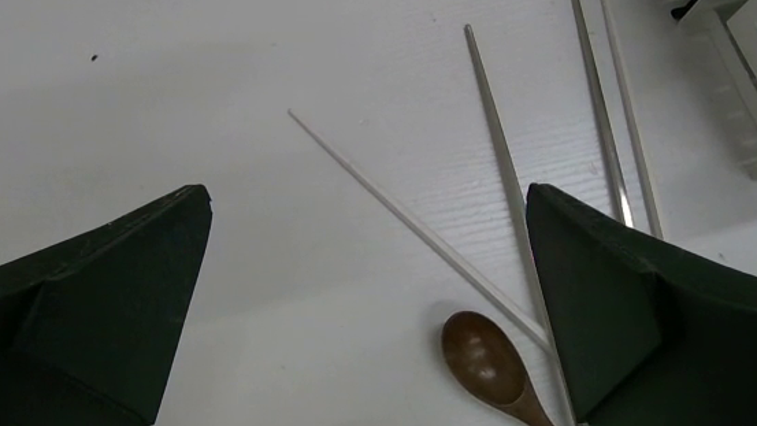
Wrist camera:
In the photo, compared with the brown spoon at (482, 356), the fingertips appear higher.
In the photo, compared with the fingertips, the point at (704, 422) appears lower.
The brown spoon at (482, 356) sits 14.3 centimetres from the gripper's fingertips.
